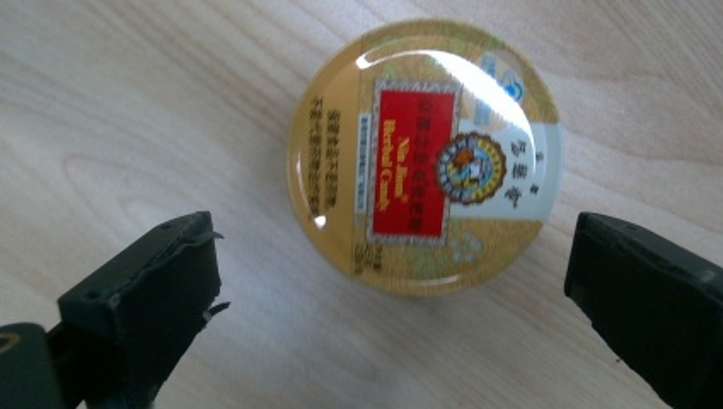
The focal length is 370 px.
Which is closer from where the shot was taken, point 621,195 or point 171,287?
point 171,287

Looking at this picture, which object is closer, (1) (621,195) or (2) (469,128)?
(2) (469,128)

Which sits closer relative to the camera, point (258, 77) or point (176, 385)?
point (258, 77)

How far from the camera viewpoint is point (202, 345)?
0.418 ft

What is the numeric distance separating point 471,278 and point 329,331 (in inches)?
2.15

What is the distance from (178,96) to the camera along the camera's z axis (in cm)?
10.9

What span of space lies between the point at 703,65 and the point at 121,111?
6.79 inches

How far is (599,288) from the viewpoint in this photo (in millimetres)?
76

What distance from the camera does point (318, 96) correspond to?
8.8 cm

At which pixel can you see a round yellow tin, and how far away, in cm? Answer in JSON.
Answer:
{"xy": [423, 157], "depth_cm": 9.1}

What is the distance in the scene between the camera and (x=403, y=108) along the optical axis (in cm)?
8.8

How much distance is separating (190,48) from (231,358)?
10.2 cm

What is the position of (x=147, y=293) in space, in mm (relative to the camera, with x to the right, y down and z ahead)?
(-36, 15, 63)

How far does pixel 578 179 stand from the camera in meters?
0.115

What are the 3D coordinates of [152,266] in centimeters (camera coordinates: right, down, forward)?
(-3.7, 1.1, 6.5)

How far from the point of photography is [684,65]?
0.108m

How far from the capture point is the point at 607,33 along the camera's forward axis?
4.17 inches

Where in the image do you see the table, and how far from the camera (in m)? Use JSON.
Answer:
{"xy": [128, 103], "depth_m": 0.110}
